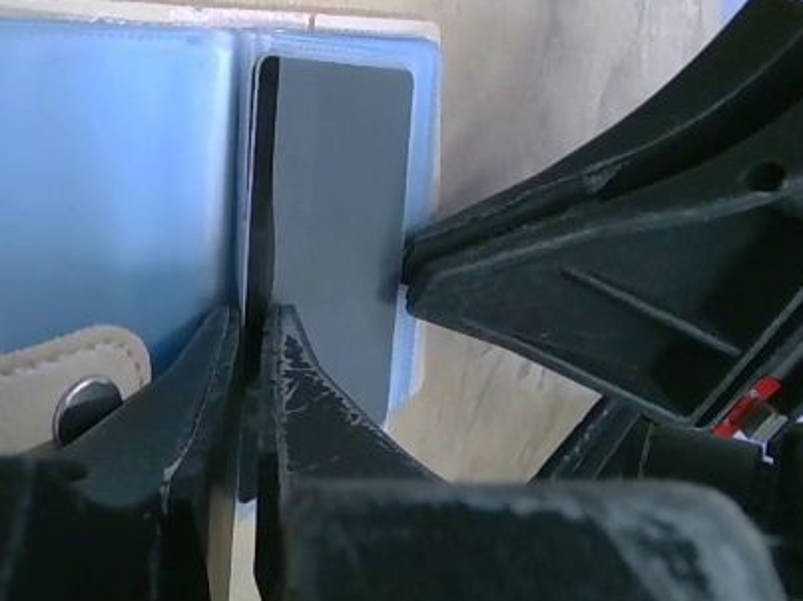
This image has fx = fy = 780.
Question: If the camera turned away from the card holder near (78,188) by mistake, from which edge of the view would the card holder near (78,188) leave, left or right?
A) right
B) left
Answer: B

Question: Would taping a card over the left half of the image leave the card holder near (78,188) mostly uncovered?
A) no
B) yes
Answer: A

